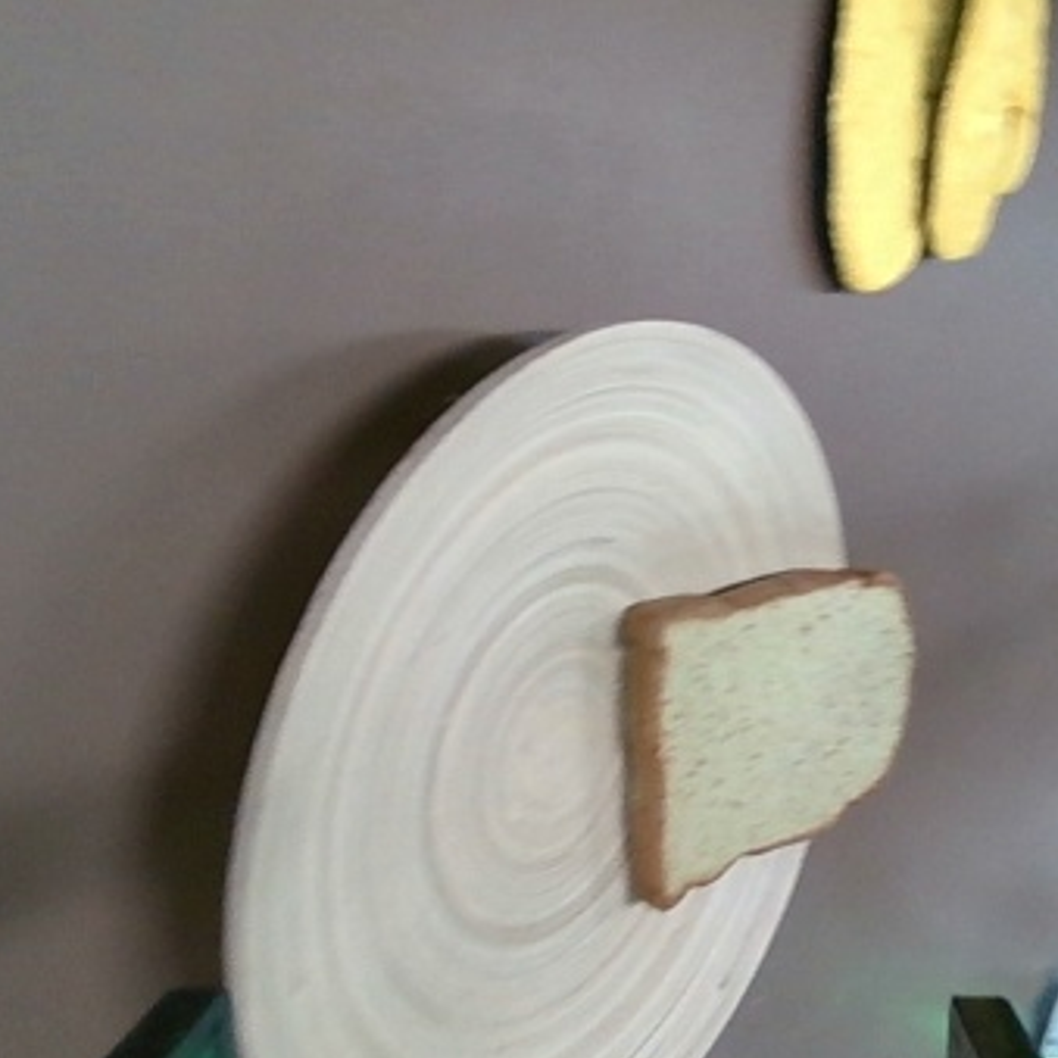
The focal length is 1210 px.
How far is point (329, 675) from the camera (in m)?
0.290
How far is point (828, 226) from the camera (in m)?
0.525
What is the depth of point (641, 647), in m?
0.425
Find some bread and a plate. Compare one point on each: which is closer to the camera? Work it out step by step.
Bread: at (763, 688), depth ≈ 45.9 cm
Plate: at (469, 1015), depth ≈ 38.8 cm
Compare the depths: 38.8 < 45.9
Closer: plate
